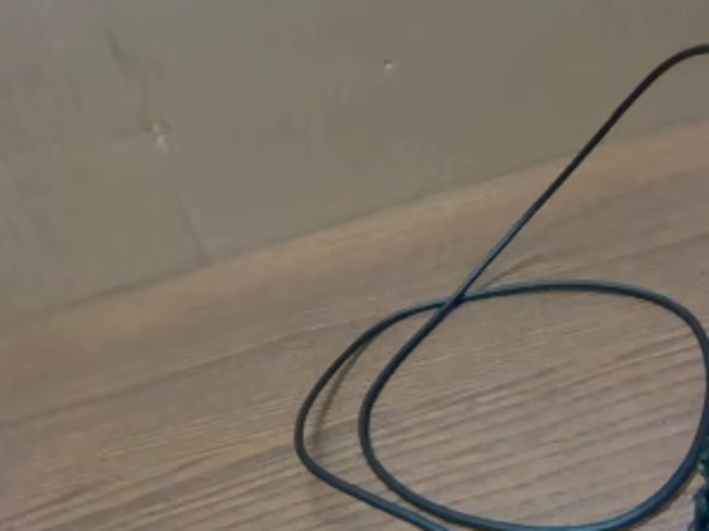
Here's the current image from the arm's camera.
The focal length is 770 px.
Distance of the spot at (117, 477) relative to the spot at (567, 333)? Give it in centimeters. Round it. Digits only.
27
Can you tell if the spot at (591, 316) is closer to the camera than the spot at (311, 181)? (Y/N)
Y
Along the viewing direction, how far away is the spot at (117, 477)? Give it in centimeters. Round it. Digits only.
44
